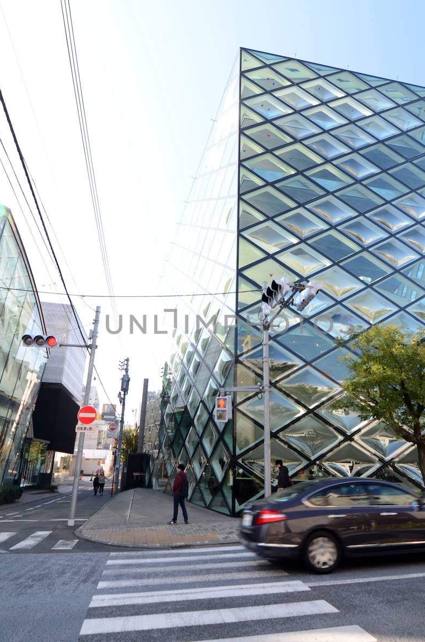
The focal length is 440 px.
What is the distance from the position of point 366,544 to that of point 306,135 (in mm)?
21180

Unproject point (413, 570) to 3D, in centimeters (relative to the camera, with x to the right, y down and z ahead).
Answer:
(320, 395, 682)

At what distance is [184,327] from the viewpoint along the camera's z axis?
2677 centimetres

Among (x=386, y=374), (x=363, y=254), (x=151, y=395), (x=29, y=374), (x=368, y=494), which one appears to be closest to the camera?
(x=368, y=494)

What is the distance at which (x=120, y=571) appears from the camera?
7.48 m

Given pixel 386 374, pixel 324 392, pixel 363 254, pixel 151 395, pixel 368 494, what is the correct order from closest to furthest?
1. pixel 368 494
2. pixel 386 374
3. pixel 324 392
4. pixel 363 254
5. pixel 151 395

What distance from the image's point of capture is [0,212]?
2080 centimetres

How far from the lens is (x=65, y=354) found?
150 feet

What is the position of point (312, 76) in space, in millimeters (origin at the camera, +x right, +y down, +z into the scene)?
(5906, -14412, 25608)

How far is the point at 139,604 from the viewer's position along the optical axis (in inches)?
218

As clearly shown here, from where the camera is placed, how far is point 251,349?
1772cm

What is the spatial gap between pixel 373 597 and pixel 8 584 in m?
5.18

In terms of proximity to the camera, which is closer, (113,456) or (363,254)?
(363,254)

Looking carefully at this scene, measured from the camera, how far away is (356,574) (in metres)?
6.74

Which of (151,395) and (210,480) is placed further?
(151,395)

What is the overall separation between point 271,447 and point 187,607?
38.3 ft

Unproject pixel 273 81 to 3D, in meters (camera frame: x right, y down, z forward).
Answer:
(3.43, -13.31, 24.21)

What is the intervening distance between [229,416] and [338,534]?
732 centimetres

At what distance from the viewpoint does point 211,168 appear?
26.5m

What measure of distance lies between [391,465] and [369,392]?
4623 mm

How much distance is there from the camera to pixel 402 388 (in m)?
14.9

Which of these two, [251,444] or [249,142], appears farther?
[249,142]

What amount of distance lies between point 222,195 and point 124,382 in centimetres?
2766
